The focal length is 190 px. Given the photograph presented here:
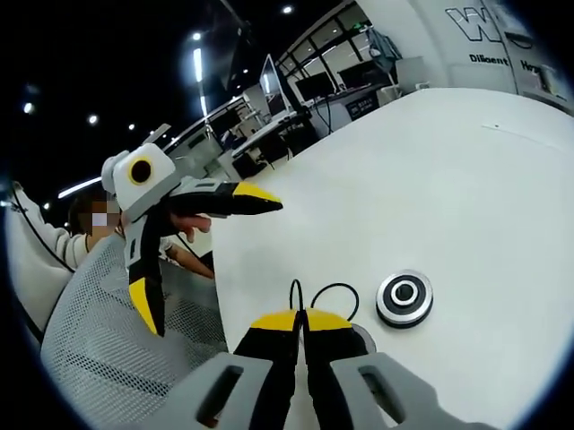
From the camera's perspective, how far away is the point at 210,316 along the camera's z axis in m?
0.213

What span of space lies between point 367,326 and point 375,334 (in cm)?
1.0

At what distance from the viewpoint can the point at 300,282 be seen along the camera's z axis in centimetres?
18.9

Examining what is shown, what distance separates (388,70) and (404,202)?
8.012 feet

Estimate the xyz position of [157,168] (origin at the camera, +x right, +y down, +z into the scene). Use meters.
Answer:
(-0.143, -0.054, 0.155)

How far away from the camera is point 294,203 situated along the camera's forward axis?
326 millimetres

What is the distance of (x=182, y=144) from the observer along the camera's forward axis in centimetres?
406.2

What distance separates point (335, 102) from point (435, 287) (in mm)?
2148

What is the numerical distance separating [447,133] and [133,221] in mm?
515

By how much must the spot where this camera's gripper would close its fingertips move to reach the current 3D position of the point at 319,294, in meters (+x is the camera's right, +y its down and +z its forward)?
(0.019, 0.007, 0.041)

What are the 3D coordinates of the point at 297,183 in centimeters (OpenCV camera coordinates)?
(0.4, -7.8, 39.0)

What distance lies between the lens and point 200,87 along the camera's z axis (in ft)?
9.790

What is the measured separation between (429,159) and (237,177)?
11.319ft

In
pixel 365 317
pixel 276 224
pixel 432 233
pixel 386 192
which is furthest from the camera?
pixel 276 224

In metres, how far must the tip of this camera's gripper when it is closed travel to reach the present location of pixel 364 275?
0.068

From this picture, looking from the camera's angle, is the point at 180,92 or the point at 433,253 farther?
the point at 180,92

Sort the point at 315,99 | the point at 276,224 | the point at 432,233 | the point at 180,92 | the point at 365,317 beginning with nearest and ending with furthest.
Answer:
the point at 365,317
the point at 432,233
the point at 276,224
the point at 315,99
the point at 180,92

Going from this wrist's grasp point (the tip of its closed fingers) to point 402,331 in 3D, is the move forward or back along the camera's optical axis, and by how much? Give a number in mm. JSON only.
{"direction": "back", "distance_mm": 22}

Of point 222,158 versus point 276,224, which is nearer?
point 276,224

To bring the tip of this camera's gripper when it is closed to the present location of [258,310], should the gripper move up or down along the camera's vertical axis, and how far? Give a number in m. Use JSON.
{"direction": "down", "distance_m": 0.034}

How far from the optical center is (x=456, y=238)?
0.418ft

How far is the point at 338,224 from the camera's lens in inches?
9.07

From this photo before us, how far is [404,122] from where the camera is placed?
1.277 feet

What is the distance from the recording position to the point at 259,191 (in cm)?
17.1

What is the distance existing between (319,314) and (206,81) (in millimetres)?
4541

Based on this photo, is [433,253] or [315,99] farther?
[315,99]

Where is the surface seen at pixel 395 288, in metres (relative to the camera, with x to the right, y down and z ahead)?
(0.070, 0.048, 0.113)
